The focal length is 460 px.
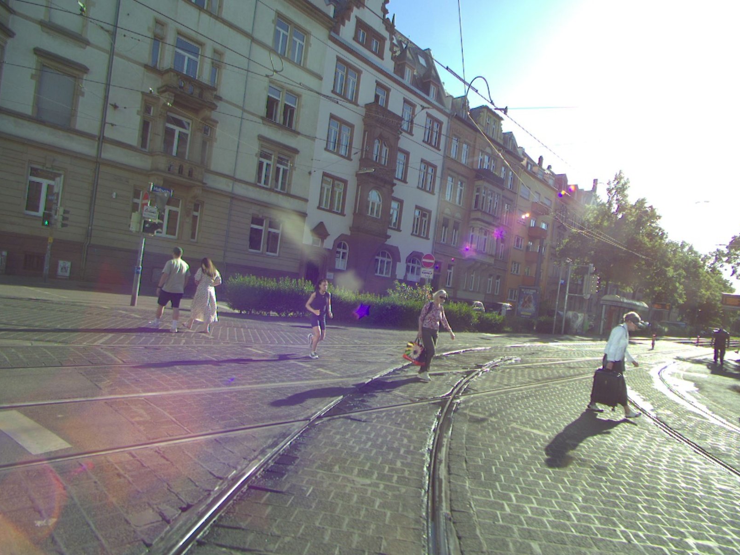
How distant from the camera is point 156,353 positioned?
27.8 ft

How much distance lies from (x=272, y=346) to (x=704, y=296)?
82278 mm

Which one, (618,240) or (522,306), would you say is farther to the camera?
(618,240)

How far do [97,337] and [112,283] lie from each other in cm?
1492

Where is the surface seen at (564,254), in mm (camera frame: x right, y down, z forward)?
(21799, -2495, 49928)

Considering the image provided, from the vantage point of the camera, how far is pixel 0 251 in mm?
19471

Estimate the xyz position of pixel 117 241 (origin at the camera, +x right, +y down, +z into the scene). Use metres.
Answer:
(-11.97, -1.65, 22.68)

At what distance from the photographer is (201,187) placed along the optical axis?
24.2m

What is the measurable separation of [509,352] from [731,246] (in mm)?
25771

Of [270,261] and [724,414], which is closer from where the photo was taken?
[724,414]

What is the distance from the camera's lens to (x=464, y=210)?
4333cm

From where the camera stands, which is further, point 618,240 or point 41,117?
point 618,240

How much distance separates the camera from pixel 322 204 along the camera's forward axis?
31881mm

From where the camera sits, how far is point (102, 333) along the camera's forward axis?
9.78 metres

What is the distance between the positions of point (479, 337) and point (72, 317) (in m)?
15.1

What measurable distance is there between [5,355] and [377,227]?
92.2ft

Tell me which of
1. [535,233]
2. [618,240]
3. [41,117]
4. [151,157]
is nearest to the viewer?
[41,117]

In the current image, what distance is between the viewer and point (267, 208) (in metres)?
28.4

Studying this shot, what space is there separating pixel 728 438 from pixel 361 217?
2734 cm

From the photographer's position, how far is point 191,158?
24761 millimetres

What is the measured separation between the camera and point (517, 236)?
51.5 m

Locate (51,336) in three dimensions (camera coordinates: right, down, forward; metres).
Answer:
(-5.85, 1.06, 8.80)

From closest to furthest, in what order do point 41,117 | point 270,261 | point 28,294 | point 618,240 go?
1. point 28,294
2. point 41,117
3. point 270,261
4. point 618,240
